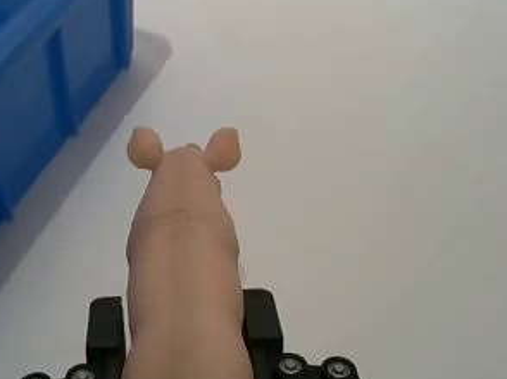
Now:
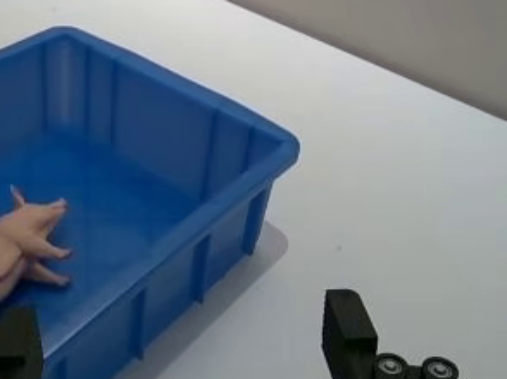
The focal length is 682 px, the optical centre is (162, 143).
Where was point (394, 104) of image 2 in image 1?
out of view
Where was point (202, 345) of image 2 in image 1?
[89, 185]
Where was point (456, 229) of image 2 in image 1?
out of view
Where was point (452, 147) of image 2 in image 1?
out of view
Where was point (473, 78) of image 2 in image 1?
out of view
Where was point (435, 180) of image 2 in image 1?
out of view
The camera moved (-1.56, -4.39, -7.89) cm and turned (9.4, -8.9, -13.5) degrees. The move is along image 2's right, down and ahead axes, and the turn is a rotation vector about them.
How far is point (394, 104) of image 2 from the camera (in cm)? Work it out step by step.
In image 1: out of view, so can't triangulate
Depth ≈ 52.9 cm
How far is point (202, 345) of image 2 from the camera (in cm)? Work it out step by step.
In image 1: (89, 185)
Lens distortion: small
Without the rotation = (89, 185) rotated by (-9.4, 8.9, 13.5) degrees = (173, 292)
Parallax in y = 292 − 345 = -53 px
Pixels from centre = 292 − 143 = 149 px
Depth = (focal length × move down − pixels from centre × move ahead) ÷ parallax = (682 × (-4.39) − 149 × (-7.89)) ÷ (-53) = (-2993.98 − (-1175.61)) ÷ (-53) = -1818.37 ÷ (-53) = 34.3 cm
